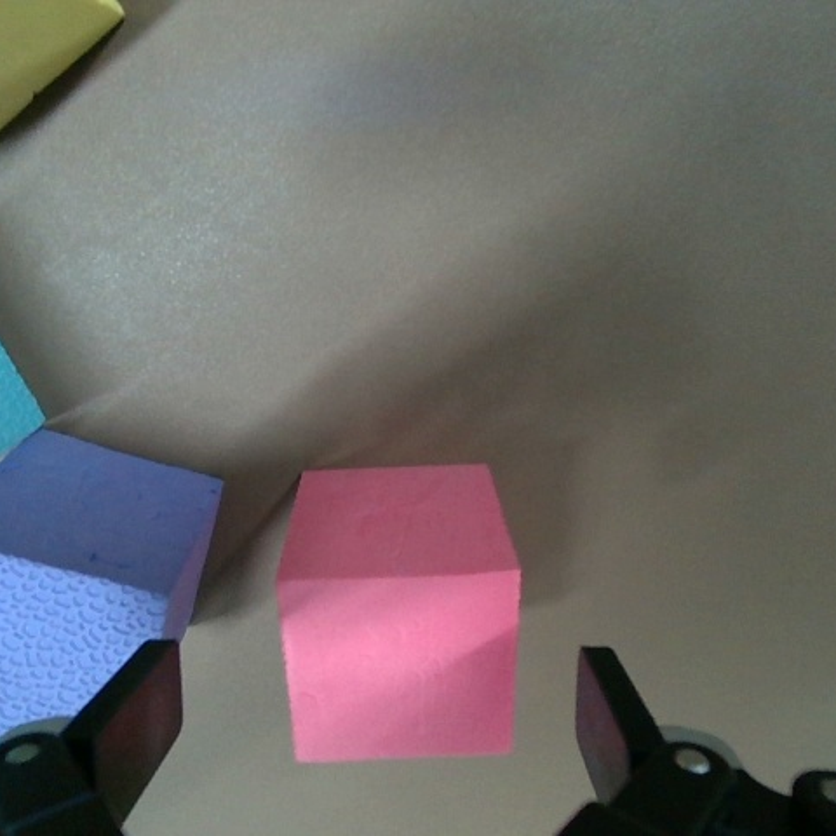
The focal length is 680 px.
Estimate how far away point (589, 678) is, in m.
0.139
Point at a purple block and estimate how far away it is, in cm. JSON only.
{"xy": [65, 561], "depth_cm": 15.9}
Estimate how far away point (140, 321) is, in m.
0.196
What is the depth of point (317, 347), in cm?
20.1
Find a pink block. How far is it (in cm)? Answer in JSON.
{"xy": [399, 575], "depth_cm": 16.2}
